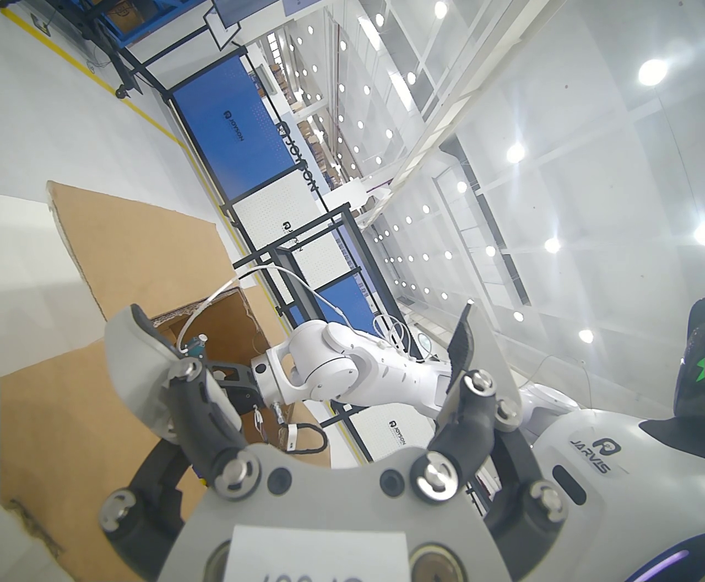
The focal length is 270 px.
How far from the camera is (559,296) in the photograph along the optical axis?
4.700 m

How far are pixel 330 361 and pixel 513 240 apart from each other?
5820 millimetres

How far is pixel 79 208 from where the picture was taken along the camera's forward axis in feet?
0.629

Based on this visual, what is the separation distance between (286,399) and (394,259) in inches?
269.74

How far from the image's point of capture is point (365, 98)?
213.93 inches

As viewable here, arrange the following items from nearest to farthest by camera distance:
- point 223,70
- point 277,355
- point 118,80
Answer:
point 277,355 < point 118,80 < point 223,70

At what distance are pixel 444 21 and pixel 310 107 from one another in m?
3.023

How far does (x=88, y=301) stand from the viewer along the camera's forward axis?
35.4 centimetres

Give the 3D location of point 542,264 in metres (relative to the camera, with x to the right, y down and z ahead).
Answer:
(3.777, -0.580, 4.701)

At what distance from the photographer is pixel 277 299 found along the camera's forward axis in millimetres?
3355

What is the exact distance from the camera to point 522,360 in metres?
5.596

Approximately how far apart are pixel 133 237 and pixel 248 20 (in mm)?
3630

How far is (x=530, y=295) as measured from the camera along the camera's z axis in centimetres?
513.5

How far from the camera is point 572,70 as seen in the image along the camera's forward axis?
10.549 feet

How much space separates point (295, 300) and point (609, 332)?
578.8 cm

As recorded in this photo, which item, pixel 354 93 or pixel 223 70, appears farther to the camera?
pixel 354 93

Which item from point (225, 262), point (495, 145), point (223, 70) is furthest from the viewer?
point (495, 145)

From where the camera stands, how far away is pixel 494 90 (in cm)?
407.2

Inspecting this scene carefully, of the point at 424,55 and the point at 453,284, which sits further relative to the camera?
the point at 453,284

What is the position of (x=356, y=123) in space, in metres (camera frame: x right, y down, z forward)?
(0.456, -4.013, 6.044)

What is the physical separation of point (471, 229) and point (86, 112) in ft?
19.868

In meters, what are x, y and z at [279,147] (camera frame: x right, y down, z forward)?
(-0.666, -1.717, 3.010)

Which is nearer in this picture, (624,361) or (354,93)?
(624,361)
